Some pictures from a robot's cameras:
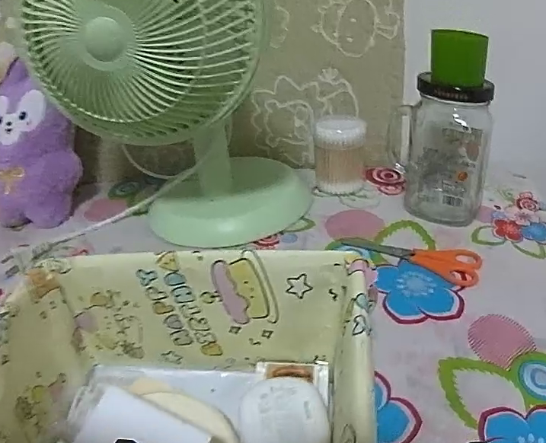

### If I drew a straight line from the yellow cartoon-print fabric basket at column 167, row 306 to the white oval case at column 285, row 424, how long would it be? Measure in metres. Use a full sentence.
The estimated distance from the white oval case at column 285, row 424 to the yellow cartoon-print fabric basket at column 167, row 306 is 0.101 metres.

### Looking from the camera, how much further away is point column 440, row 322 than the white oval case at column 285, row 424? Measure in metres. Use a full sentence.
In this image, point column 440, row 322 is behind the white oval case at column 285, row 424 by roughly 0.120 metres.

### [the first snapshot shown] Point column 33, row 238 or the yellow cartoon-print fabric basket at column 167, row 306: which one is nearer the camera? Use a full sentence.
Of point column 33, row 238 and the yellow cartoon-print fabric basket at column 167, row 306, the one in front from the camera's view is the yellow cartoon-print fabric basket at column 167, row 306.

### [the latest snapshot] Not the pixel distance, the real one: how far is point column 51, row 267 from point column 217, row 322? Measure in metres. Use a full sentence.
Taking depth into account, point column 51, row 267 and point column 217, row 322 are 0.109 metres apart.

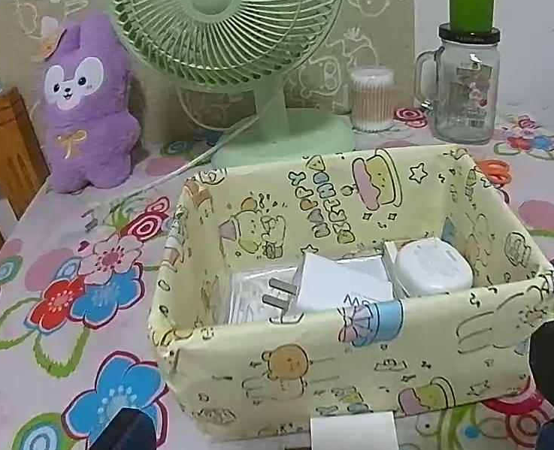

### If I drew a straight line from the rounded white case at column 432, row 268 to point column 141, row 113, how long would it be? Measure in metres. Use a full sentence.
The direct distance between the rounded white case at column 432, row 268 and point column 141, row 113 works out to 0.497 metres.

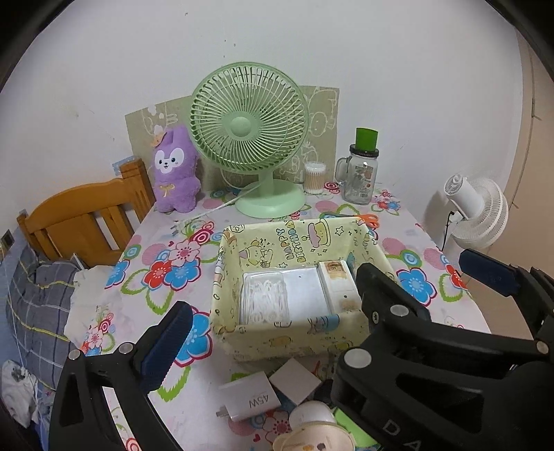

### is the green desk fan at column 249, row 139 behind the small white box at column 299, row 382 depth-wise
yes

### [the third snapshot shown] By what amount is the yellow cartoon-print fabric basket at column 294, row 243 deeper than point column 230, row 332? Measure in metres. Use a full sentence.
The depth of the yellow cartoon-print fabric basket at column 294, row 243 exceeds that of point column 230, row 332 by 0.138 metres.

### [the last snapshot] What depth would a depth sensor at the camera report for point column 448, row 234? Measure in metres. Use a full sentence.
The distance between the lens and point column 448, row 234 is 0.603 metres.

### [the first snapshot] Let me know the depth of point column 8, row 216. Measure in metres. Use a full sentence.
The distance between the lens and point column 8, row 216 is 0.524 metres.

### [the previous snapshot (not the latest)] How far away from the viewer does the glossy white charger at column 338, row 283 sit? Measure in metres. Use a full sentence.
From the look of it, the glossy white charger at column 338, row 283 is 0.252 metres from the camera.

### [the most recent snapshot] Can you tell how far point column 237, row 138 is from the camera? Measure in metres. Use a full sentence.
Relative to the camera, point column 237, row 138 sits at a depth of 0.318 metres.

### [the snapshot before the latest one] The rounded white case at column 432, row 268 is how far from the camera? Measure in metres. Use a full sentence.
The z-distance from the camera to the rounded white case at column 432, row 268 is 0.276 metres.

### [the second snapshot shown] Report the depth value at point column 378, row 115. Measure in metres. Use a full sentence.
The image puts point column 378, row 115 at a depth of 0.571 metres.

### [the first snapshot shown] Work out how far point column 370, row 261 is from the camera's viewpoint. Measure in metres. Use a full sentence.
Point column 370, row 261 appears at a camera distance of 0.401 metres.

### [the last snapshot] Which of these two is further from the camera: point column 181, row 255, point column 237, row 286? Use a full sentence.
Ranking point column 181, row 255 and point column 237, row 286 by depth, the farther comes out as point column 181, row 255.

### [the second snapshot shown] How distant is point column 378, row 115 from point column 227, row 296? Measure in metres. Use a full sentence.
The real-world distance between point column 227, row 296 and point column 378, row 115 is approximately 0.346 metres.

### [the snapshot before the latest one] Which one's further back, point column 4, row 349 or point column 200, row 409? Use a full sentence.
Of point column 4, row 349 and point column 200, row 409, the one with the larger depth is point column 4, row 349.

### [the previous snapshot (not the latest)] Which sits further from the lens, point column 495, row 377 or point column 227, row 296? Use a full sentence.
Between point column 227, row 296 and point column 495, row 377, the more distant from the lens is point column 227, row 296.

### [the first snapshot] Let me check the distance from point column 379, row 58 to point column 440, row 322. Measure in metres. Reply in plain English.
Straight-line distance, point column 379, row 58 to point column 440, row 322: 0.326 metres.

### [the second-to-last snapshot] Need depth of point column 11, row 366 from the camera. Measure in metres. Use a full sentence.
Seen from the camera, point column 11, row 366 lies at a depth of 0.330 metres.

